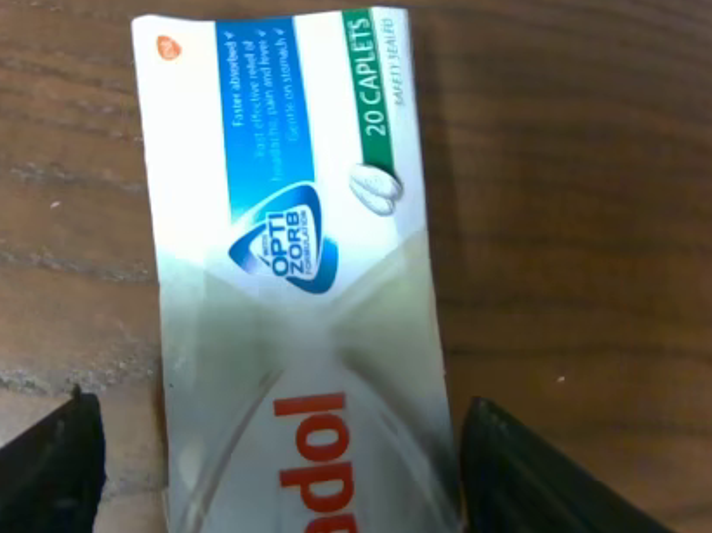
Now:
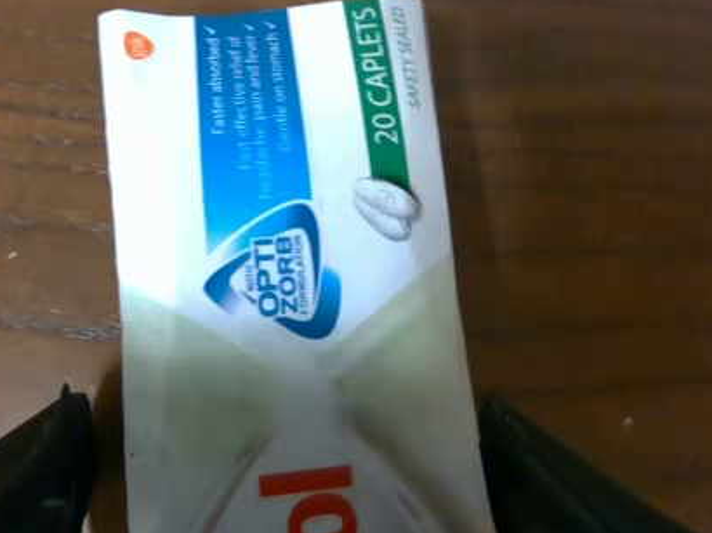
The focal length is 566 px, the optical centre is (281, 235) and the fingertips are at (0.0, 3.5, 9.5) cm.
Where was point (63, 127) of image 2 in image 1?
[105, 96]
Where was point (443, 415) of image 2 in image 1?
[417, 356]
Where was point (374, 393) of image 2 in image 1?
[363, 338]
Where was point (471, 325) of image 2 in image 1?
[441, 291]
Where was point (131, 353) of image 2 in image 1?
[168, 303]
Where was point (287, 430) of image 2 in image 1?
[295, 365]
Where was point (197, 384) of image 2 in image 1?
[222, 329]
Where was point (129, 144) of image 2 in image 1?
[164, 133]
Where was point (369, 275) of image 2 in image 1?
[360, 243]
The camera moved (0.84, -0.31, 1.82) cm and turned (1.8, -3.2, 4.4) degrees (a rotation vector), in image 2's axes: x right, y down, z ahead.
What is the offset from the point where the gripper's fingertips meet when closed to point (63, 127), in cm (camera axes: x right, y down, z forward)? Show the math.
Match in image 1: (105, 96)
Lens distortion: small
Corrected for the turn = (105, 96) rotated by (-1.8, 3.2, -4.4) degrees = (131, 129)
Disparity in x = 131 - 63 = 68 px
Pixels from centre = 131 - 281 = -150 px
Depth = (focal length * move right - pixels from centre * move ahead) / disparity = (566 * 0.84 - (-150) * 1.82) / 68 = (475.44 - (-273)) / 68 = 748.44 / 68 = 11.0 cm
Right of the camera = (x - centre x) * depth / focal length = (63 - 281) * 11.0 / 566 = -4.2 cm
Down from the camera = (y - centre y) * depth / focal length = (127 - 235) * 11.0 / 566 = -2.1 cm
Offset = (right, down, depth) - fingertips = (-4.2, -2.1, 11.0) - (0.0, 3.5, 9.5) = (-4.2, -5.6, 1.5) cm
If I closed now, would that point be between the fingertips? no
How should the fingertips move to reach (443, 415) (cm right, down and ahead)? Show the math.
Match in image 1: (417, 356)
Lens distortion: small
Corrected for the turn = (417, 356) rotated by (-1.8, 3.2, -4.4) degrees = (462, 364)
Disparity in y = 364 - 415 = -51 px
Pixels from centre = 364 - 235 = 129 px
Depth = (focal length * move down - pixels from centre * move ahead) / disparity = (566 * (-0.31) - 129 * 1.82) / (-51) = (-175.46 - 234.78) / (-51) = -410.24 / (-51) = 8.0 cm
Right of the camera = (x - centre x) * depth / focal length = (443 - 281) * 8.0 / 566 = 2.3 cm
Down from the camera = (y - centre y) * depth / focal length = (415 - 235) * 8.0 / 566 = 2.5 cm
Offset = (right, down, depth) - fingertips = (2.3, 2.5, 8.0) - (0.0, 3.5, 9.5) = (2.3, -1.0, -1.5) cm
If I closed now, would that point be between the fingertips? maybe
